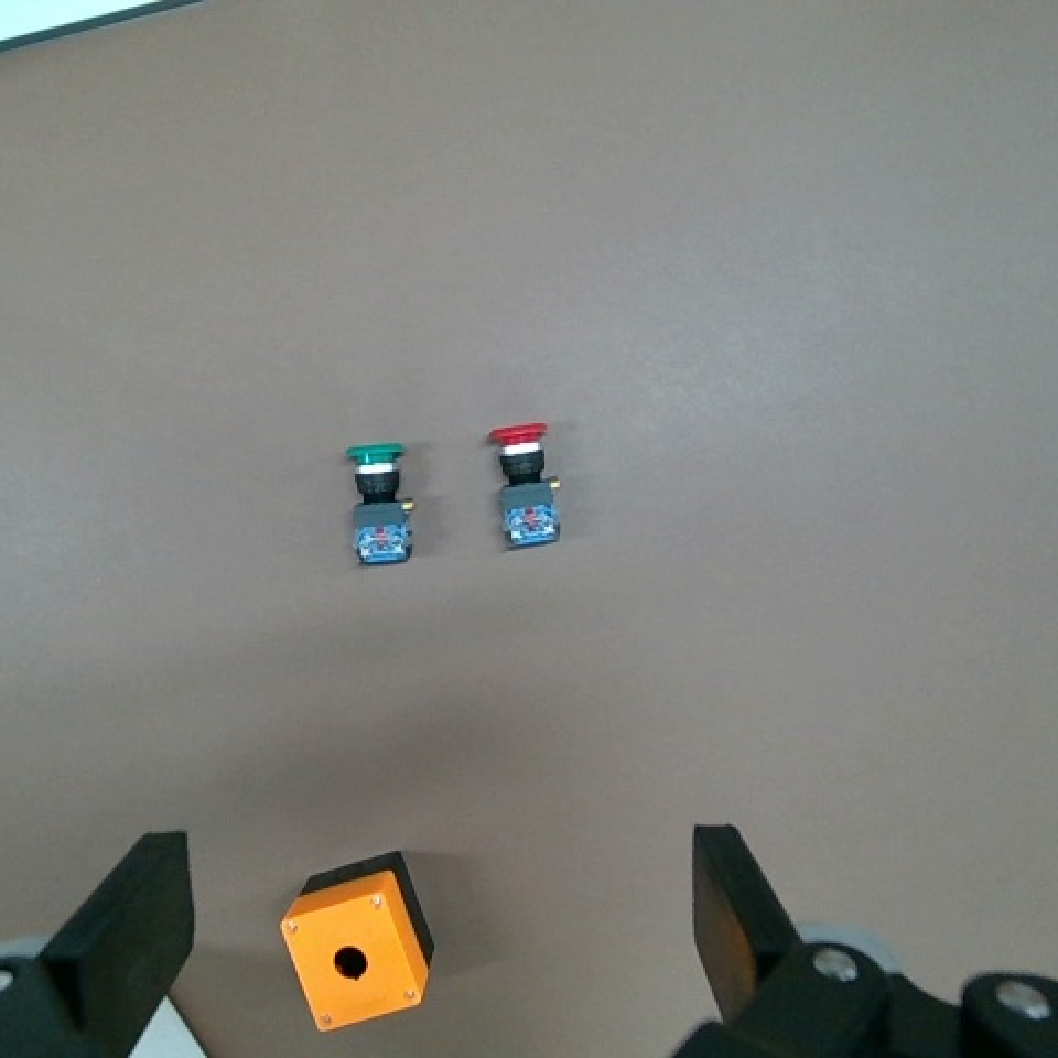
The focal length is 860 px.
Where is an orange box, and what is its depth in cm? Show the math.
Location: (358, 942)
Endpoints: (335, 872), (382, 1014)
Apparent size = √((382 - 335)² + (1014 - 872)²) = 150 px
Actual size ≈ 9.5 cm
Depth = focal length · actual size / apparent size = 860 · 9.5 / 150 = 54.5 cm
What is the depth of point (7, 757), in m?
0.618
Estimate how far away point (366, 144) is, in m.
0.569
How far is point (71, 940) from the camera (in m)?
0.114
